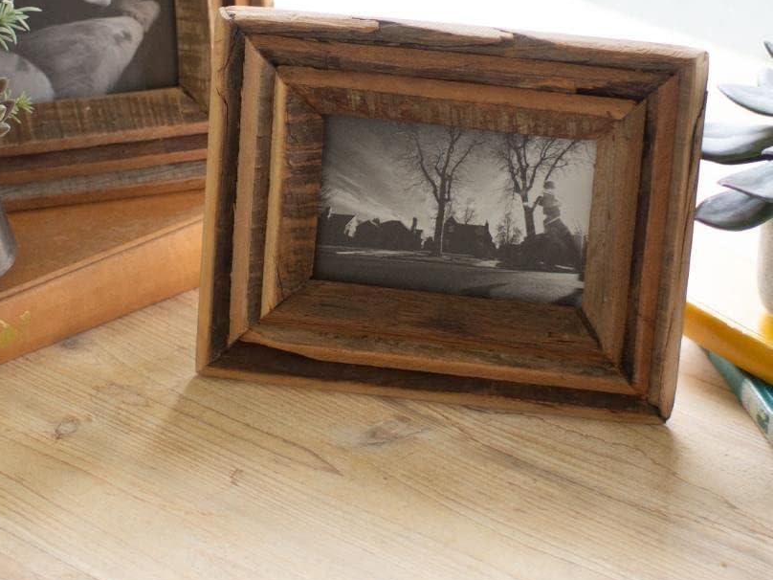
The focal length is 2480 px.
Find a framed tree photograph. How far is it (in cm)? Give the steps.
Pixel: (448, 211)
Opposite edges: (207, 185), (689, 236)
Size in pixels = sqrt((689 - 207)^2 + (236 - 185)^2) = 485 px
Actual size ≈ 26.0 cm
Distance = focal length * actual size / size in pixels = 2480 * 26.0 / 485 = 132.9 cm
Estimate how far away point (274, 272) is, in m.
1.341
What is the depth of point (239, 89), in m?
1.332
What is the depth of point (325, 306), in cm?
134.6
